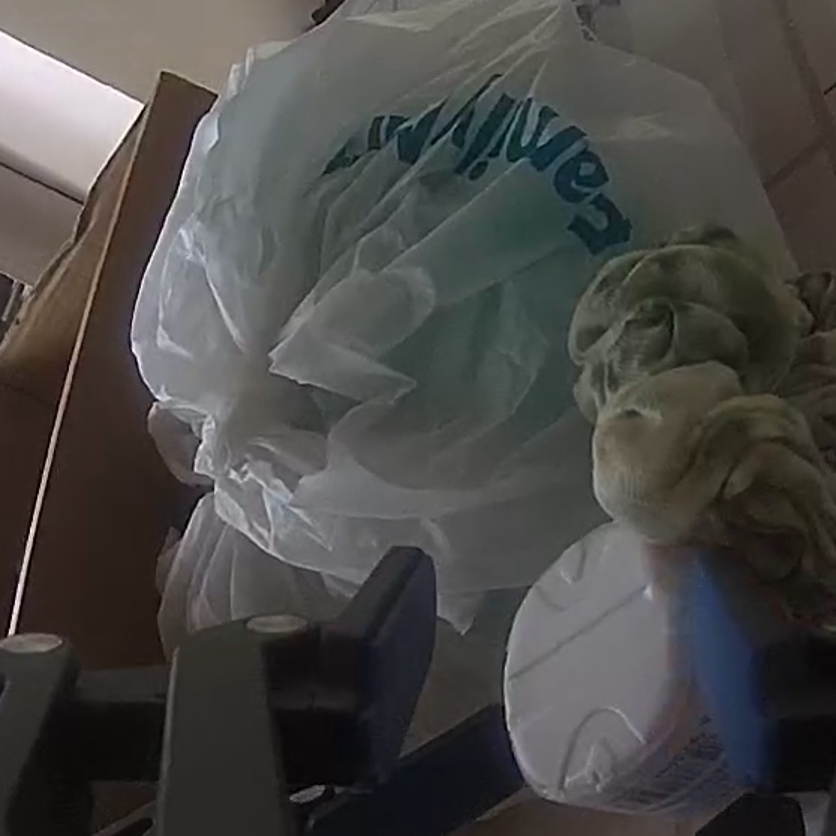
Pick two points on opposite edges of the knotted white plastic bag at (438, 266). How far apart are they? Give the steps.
Physical size ≈ 14.8 cm
Edge pixels: (250, 535), (596, 42)
Size in pixels = √((596 − 250)² + (535 − 42)²) = 602 px
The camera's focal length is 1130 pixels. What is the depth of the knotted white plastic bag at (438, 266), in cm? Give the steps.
Distance = focal length × physical size / size in pixels = 1130 × 14.8 / 602 = 27.8 cm
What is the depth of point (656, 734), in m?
0.17
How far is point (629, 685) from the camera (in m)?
0.17
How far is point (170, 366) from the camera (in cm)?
28.7
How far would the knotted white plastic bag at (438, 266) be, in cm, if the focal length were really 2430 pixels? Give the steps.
Distance = focal length × physical size / size in pixels = 2430 × 14.8 / 602 = 59.7 cm
